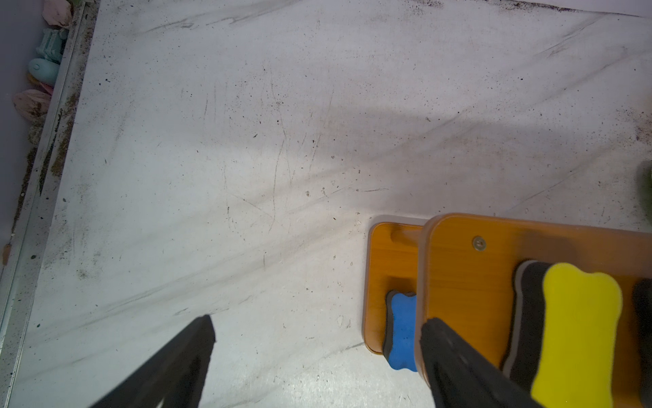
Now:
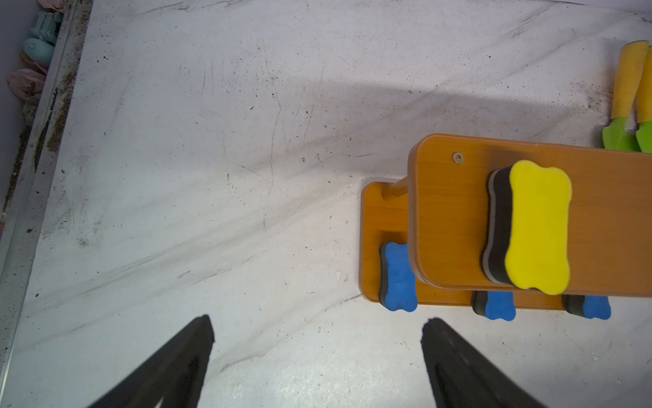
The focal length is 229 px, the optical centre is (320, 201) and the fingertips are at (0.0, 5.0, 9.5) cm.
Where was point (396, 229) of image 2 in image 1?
[404, 275]
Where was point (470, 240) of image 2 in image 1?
[488, 345]
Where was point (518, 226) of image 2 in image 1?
[550, 347]
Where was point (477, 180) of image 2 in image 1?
[501, 271]
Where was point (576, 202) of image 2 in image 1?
[626, 317]
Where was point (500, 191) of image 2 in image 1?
[530, 295]
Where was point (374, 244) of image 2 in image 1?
[380, 291]
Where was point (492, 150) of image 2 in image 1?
[522, 235]
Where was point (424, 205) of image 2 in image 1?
[435, 301]
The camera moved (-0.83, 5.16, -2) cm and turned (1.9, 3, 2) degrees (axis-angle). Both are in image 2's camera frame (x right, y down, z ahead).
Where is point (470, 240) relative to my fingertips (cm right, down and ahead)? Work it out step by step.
In image 1: (488, 345)
Lens distortion: small
Corrected for the turn = (488, 345) rotated by (-1.9, -3, -2) degrees = (478, 345)
Shift in y = 345 - 240 = 105 px
Pixels from centre = 345 - 201 = 144 px
Depth = (focal length * move down - pixels from centre * move ahead) / shift = (229 * 5.16 - 144 * (-2)) / 105 = (1181.64 - (-288)) / 105 = 1469.64 / 105 = 14.0 cm
Right of the camera = (x - centre x) * depth / focal length = (470 - 320) * 14.0 / 229 = 9.2 cm
Down from the camera = (y - centre y) * depth / focal length = (240 - 201) * 14.0 / 229 = 2.4 cm
From the fingertips = (right, down, depth) - fingertips = (9.2, 2.4, 14.0) - (0.0, 5.0, 9.5) = (9.2, -2.6, 4.5) cm
Between the fingers? no
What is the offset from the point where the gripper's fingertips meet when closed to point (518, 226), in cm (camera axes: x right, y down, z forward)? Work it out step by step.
In image 1: (550, 347)
Lens distortion: small
Corrected for the turn = (550, 347) rotated by (-1.9, -3, -2) degrees = (536, 342)
Shift in y = 342 - 226 = 116 px
Pixels from centre = 342 - 201 = 141 px
Depth = (focal length * move down - pixels from centre * move ahead) / shift = (229 * 5.16 - 141 * (-2)) / 116 = (1181.64 - (-282)) / 116 = 1463.64 / 116 = 12.6 cm
Right of the camera = (x - centre x) * depth / focal length = (518 - 320) * 12.6 / 229 = 10.9 cm
Down from the camera = (y - centre y) * depth / focal length = (226 - 201) * 12.6 / 229 = 1.4 cm
From the fingertips = (right, down, depth) - fingertips = (10.9, 1.4, 12.6) - (0.0, 5.0, 9.5) = (10.9, -3.6, 3.1) cm
Between the fingers? no
